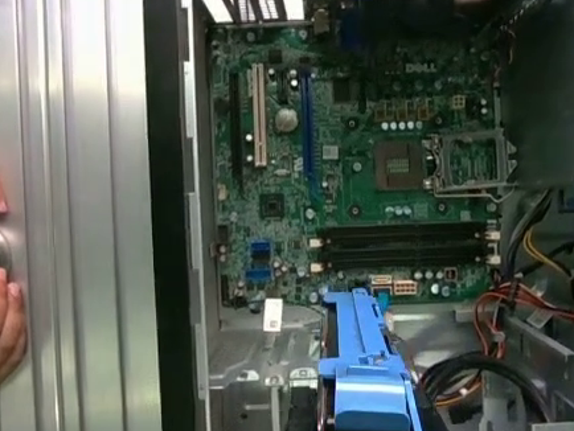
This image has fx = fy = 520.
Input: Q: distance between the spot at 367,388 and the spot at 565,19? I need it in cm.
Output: Close to 30.3 centimeters.
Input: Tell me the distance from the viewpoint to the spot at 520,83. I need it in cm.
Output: The spot at 520,83 sits about 39.8 centimeters away.
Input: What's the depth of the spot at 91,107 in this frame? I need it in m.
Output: The depth is 0.484 meters.
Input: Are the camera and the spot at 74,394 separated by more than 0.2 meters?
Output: Yes.
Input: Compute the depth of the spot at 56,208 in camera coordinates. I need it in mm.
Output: Approximately 489 millimeters.
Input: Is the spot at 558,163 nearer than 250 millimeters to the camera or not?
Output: No.
